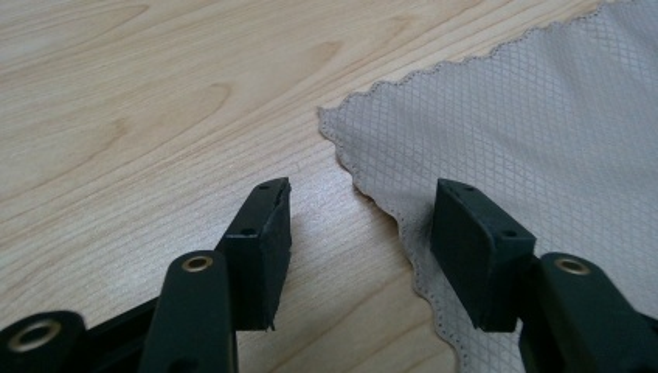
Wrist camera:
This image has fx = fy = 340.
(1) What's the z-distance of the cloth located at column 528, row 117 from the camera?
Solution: Roughly 5.1 in.
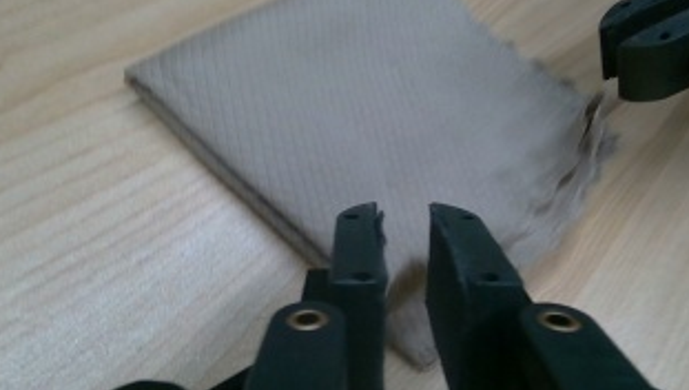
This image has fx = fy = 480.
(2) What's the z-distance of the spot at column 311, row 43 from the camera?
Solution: Roughly 7.0 in.
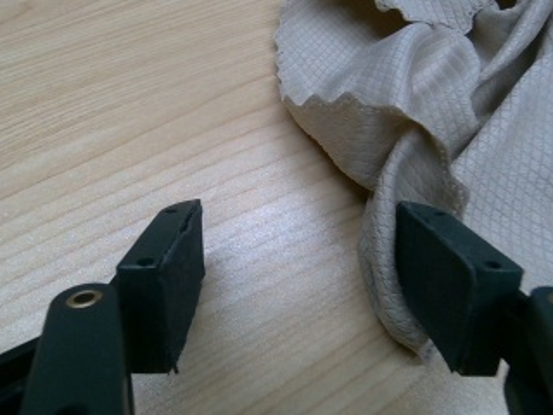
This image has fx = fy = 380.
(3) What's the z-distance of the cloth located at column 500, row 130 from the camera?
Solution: Roughly 4.1 in.
